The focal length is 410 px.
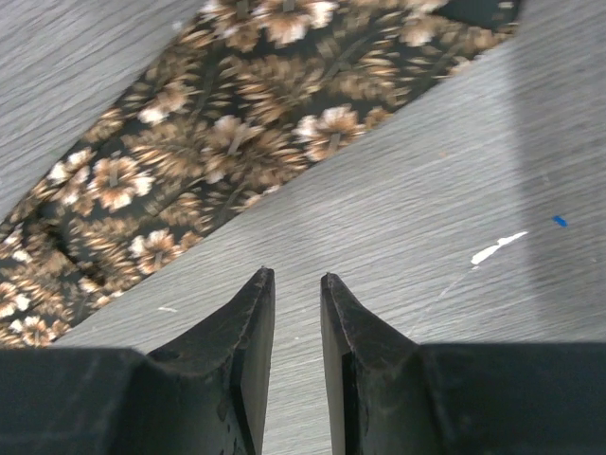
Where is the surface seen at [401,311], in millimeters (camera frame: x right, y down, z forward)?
(50, 43, 208)

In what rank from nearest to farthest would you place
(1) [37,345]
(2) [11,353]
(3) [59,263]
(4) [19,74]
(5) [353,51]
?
(2) [11,353], (5) [353,51], (4) [19,74], (3) [59,263], (1) [37,345]

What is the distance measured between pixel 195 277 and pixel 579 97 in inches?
7.28

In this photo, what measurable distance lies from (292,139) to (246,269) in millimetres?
75

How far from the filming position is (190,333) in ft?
0.29

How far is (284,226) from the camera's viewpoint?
0.19 m

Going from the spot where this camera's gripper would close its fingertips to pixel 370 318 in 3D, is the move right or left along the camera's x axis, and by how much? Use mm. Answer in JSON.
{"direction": "right", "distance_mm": 19}

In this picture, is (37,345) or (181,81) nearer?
(181,81)

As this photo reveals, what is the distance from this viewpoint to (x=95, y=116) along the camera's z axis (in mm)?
171

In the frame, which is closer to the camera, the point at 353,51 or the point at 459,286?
the point at 353,51

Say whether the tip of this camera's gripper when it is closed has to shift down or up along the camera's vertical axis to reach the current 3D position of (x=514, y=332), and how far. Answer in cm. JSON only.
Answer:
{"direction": "down", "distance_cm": 3.5}

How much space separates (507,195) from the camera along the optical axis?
177 mm

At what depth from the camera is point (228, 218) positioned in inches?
6.81

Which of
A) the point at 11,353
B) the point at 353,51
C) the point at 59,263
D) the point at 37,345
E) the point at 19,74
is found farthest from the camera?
the point at 37,345

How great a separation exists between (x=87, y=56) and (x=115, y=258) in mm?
85

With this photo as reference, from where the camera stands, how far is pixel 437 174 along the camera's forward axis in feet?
0.57

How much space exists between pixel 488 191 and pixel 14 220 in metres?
0.22

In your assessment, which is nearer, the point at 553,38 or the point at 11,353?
the point at 11,353

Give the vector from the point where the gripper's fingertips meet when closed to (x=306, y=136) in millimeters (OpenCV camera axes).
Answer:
(4, -54, 6)

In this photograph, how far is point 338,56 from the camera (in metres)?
0.14

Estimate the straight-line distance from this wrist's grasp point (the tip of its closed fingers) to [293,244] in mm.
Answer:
47

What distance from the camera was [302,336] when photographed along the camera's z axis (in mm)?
220

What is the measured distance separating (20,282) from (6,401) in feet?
0.68

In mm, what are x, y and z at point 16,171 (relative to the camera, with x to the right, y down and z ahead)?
(-130, -25, 185)

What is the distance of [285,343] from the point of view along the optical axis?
0.22 metres

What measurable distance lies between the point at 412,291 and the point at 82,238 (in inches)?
6.21

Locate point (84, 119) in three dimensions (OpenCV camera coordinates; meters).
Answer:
(-0.092, -0.045, 0.173)
